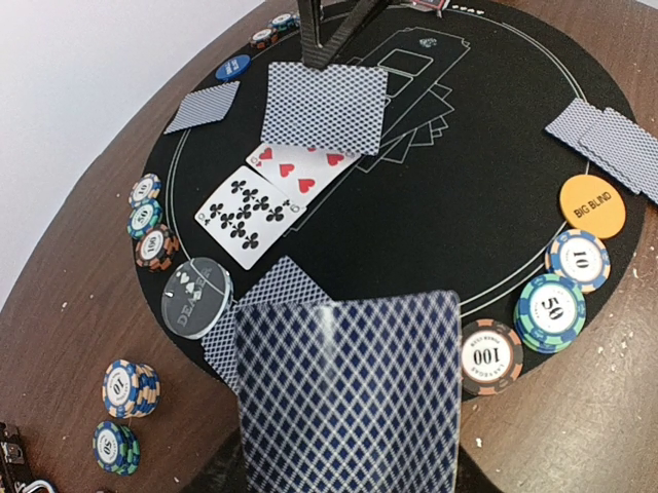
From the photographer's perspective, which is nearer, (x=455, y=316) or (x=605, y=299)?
(x=455, y=316)

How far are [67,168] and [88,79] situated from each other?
129 mm

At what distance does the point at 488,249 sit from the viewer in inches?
7.66

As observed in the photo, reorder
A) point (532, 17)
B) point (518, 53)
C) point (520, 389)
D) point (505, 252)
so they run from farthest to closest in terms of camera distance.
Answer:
point (532, 17) → point (518, 53) → point (505, 252) → point (520, 389)

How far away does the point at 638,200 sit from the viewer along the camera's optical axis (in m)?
0.173

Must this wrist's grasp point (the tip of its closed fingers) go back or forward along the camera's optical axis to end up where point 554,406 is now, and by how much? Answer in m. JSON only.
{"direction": "forward", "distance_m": 0.056}

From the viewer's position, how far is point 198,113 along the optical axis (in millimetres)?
343

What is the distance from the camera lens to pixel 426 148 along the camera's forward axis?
0.784 ft

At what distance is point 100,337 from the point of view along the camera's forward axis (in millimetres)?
258

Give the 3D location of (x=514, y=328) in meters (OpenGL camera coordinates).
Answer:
(0.097, -0.039, -0.170)

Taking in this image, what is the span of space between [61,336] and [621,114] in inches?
22.19

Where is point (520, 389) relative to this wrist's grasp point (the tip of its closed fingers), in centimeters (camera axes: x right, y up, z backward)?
(9.7, -1.8, -6.6)

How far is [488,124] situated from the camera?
233 mm

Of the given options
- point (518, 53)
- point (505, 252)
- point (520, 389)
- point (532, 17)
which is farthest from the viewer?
point (532, 17)

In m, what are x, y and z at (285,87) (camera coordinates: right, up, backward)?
(-0.038, 0.122, -0.229)

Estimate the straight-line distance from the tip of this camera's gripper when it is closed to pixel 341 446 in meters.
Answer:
0.038

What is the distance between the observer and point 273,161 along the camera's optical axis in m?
0.274

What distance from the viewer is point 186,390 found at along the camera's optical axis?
0.213 meters

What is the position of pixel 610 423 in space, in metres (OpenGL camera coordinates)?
(0.148, -0.091, -0.133)

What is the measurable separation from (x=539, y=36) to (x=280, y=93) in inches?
10.80

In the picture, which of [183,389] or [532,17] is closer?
[183,389]

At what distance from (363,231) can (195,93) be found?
11.90 inches

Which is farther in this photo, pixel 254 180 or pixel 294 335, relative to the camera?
pixel 254 180

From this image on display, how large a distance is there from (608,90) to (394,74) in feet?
0.655

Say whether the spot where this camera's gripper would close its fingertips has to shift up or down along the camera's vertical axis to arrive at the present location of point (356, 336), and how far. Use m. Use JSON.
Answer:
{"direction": "up", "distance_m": 0.039}

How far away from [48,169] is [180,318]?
354mm

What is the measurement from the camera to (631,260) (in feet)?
0.537
